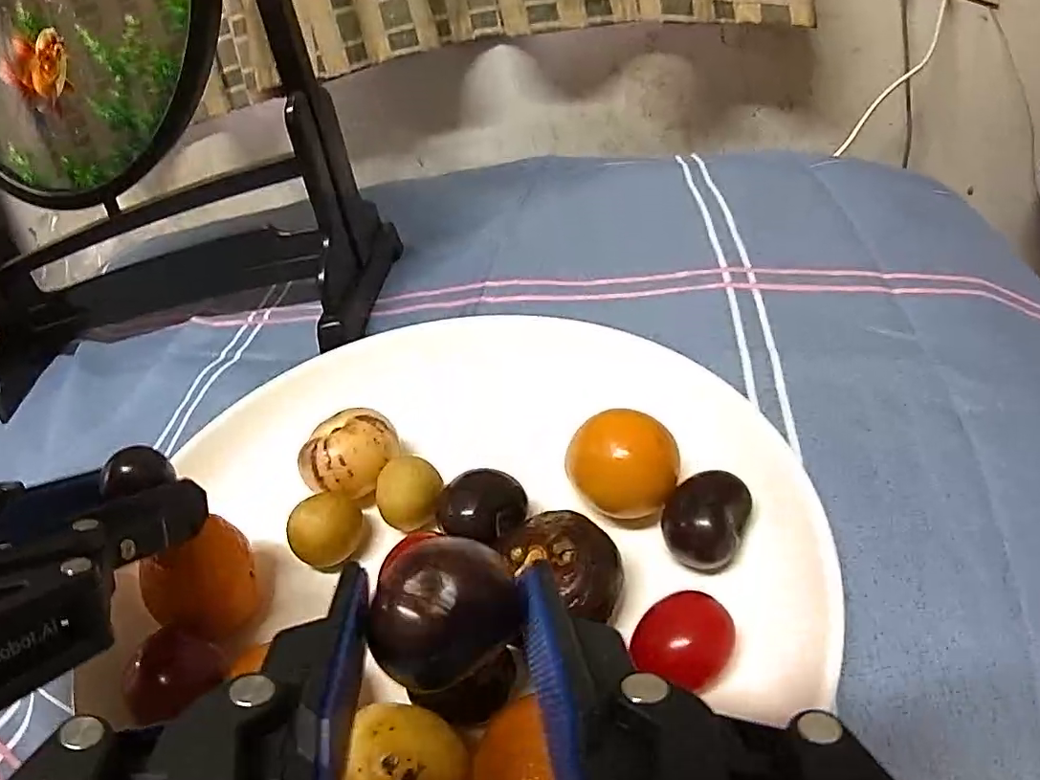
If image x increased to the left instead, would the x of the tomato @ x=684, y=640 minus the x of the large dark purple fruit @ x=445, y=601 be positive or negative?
Negative
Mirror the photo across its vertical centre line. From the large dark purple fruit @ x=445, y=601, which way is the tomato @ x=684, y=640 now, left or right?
Left
